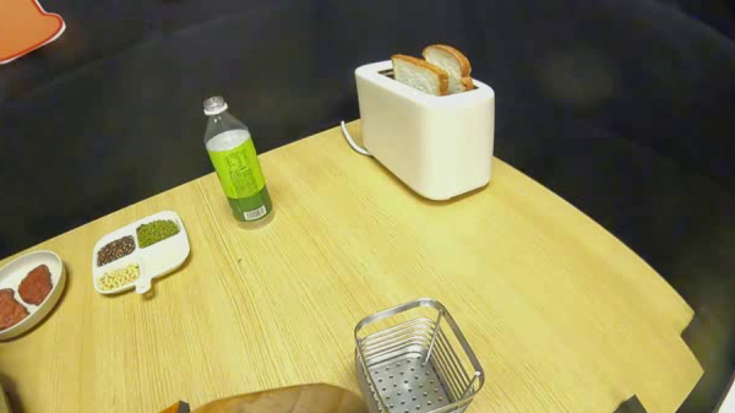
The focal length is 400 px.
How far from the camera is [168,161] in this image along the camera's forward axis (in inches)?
26.09

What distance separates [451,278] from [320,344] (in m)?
0.166

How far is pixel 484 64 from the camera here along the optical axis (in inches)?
33.40

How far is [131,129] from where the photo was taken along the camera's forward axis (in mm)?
589

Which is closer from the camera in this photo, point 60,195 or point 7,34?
point 7,34

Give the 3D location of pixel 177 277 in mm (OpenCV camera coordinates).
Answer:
(-245, 107, 462)

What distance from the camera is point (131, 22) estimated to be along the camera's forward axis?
1.610 ft

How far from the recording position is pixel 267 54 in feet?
2.142

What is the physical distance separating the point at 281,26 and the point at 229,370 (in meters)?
0.627

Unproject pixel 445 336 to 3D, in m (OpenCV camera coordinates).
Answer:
(0.074, 0.118, 0.316)

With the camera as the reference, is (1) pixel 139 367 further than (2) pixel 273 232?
No

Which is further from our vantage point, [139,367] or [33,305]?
[33,305]

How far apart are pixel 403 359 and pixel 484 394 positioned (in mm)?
89

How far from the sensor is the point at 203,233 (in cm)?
53.7

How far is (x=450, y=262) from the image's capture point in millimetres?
454

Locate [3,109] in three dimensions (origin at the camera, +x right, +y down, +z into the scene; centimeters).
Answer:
(-57.6, -21.0, 42.7)

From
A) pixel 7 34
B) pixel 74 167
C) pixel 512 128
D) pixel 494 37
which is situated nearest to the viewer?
pixel 7 34

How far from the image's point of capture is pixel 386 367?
0.340 meters

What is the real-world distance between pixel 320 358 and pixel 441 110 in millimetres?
335

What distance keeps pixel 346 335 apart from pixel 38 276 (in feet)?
1.641

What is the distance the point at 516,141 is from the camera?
3.034ft

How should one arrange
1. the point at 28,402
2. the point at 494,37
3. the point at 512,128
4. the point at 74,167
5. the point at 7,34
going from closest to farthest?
the point at 28,402
the point at 7,34
the point at 74,167
the point at 494,37
the point at 512,128

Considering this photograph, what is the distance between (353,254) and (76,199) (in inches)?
21.48
